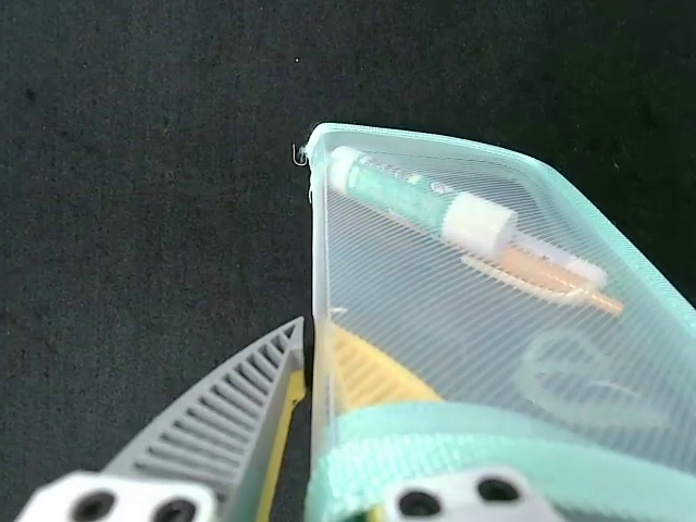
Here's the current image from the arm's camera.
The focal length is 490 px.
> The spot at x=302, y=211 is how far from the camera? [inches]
Approximately 9.9 in
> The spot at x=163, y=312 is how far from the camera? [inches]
Approximately 10.1 in
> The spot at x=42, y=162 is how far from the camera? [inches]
Approximately 9.7 in
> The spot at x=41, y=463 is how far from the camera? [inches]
Approximately 10.4 in
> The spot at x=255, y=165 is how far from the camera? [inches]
Approximately 9.7 in
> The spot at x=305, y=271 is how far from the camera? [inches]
Approximately 10.0 in
